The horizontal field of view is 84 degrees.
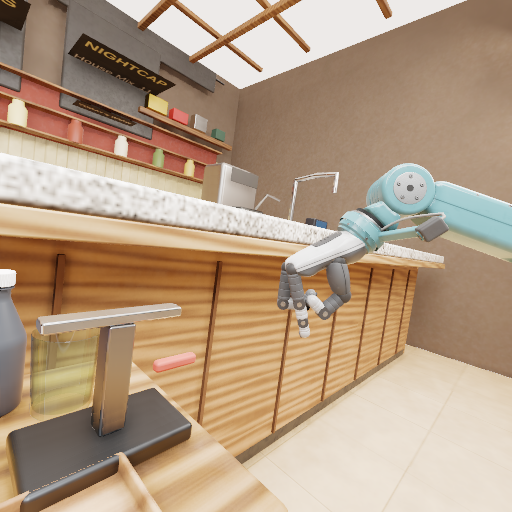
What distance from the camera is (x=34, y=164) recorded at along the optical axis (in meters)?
0.468

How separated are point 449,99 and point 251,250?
12.587 ft

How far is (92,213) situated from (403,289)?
2.887 m

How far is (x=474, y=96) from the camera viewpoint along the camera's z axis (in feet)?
10.340

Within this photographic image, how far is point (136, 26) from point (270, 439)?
17.618 feet

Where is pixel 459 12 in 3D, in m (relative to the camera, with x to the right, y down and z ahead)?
(2.377, -2.845, 3.287)

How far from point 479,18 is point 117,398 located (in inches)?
189.28

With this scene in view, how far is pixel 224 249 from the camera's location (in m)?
0.762

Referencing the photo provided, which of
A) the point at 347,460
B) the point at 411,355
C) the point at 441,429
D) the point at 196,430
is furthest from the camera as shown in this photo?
the point at 411,355

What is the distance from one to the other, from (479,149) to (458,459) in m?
3.080

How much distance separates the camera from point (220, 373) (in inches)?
44.20

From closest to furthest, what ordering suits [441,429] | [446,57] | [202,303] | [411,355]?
1. [202,303]
2. [441,429]
3. [411,355]
4. [446,57]

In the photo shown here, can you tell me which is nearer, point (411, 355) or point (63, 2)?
point (411, 355)

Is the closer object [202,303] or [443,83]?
[202,303]

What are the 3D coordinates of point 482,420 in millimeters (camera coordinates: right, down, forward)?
(1588, 1154, 1973)

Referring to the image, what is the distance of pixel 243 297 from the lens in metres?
1.158

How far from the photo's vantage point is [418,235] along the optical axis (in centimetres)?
31.0

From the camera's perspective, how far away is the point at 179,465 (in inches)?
11.72

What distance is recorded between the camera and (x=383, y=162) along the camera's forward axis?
3.797 metres

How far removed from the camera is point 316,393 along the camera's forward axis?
1.745m

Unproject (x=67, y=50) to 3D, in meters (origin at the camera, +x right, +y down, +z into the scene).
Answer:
(-2.388, -2.604, 3.565)

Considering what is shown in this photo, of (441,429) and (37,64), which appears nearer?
(441,429)

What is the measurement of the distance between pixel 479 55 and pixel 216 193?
3.320 metres
